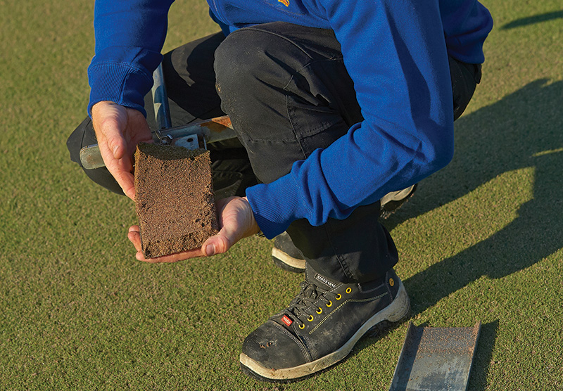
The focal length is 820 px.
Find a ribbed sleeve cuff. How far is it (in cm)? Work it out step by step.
Pixel: (118, 85)
Edge pixels: (88, 79), (148, 90)
Span in the image = sqrt((148 - 88)^2 + (90 - 79)^2) = 61 px
Physical span ≈ 10.3 cm
Distance = focal length * physical span / span in the image = 820 * 10.3 / 61 = 138.5 cm
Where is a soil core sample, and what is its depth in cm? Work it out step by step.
Pixel: (173, 199)
Edge pixels: (169, 145), (177, 251)
Span in the image = sqrt((177 - 169)^2 + (251 - 145)^2) = 106 px
Physical span ≈ 16.3 cm
Distance = focal length * physical span / span in the image = 820 * 16.3 / 106 = 126.1 cm
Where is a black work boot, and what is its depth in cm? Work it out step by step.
Pixel: (320, 326)
Edge pixels: (241, 367), (402, 283)
Span in the image = sqrt((402 - 241)^2 + (367 - 283)^2) = 182 px
Physical span ≈ 29.8 cm
Distance = focal length * physical span / span in the image = 820 * 29.8 / 182 = 134.3 cm
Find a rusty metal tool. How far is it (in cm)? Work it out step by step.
Pixel: (167, 131)
Edge pixels: (80, 150), (228, 117)
Span in the image = sqrt((228 - 80)^2 + (150 - 117)^2) = 152 px
Physical span ≈ 25.6 cm
Distance = focal length * physical span / span in the image = 820 * 25.6 / 152 = 138.1 cm
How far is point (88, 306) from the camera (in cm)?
149.0
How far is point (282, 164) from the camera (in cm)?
124.6
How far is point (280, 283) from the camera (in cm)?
150.3
